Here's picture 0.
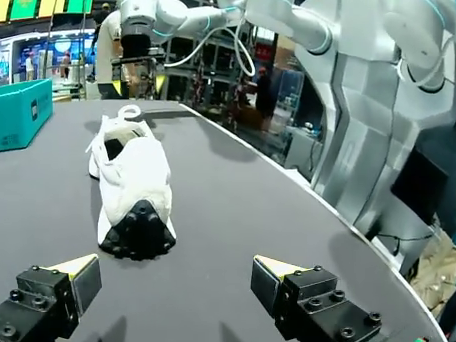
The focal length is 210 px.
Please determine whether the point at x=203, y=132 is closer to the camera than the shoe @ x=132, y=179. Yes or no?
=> No
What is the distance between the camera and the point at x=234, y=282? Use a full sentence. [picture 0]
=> Looking through the camera, the point at x=234, y=282 is about 0.208 m away.
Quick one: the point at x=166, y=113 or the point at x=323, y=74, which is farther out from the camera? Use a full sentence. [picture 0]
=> When the point at x=323, y=74 and the point at x=166, y=113 are compared by camera distance, the farther is the point at x=166, y=113.
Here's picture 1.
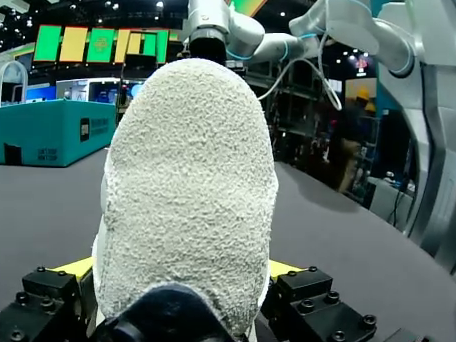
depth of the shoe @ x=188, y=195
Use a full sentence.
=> The shoe @ x=188, y=195 is at a depth of 0.060 m.
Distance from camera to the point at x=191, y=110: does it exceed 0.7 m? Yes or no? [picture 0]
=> Yes
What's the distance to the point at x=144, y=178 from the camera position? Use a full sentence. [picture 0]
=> The point at x=144, y=178 appears at a camera distance of 0.176 m.
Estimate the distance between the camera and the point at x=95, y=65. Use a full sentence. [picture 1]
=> Relative to the camera, the point at x=95, y=65 sits at a depth of 3.807 m.
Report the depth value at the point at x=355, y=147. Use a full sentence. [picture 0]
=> The point at x=355, y=147 sits 0.606 m from the camera.
